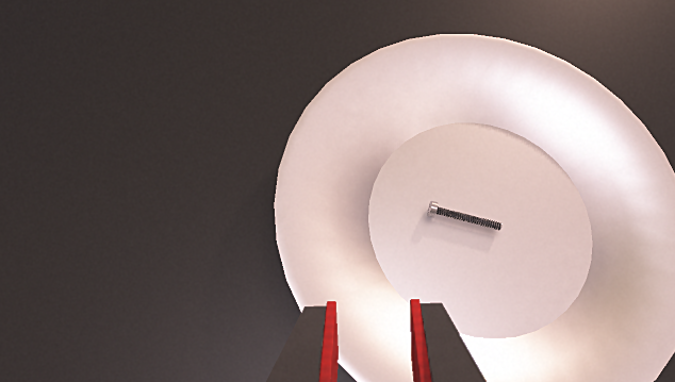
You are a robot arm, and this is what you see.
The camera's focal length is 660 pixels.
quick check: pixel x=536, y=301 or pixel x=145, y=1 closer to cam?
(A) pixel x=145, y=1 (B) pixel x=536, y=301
B
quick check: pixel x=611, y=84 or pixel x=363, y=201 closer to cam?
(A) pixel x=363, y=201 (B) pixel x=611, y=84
A
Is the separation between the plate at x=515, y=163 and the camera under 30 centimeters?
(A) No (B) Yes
B
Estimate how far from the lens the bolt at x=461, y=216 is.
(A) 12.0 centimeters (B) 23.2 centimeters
B
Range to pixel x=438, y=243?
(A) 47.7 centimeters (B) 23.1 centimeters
B
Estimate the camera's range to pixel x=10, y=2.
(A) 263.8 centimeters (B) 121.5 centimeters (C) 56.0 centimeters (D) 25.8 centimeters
D
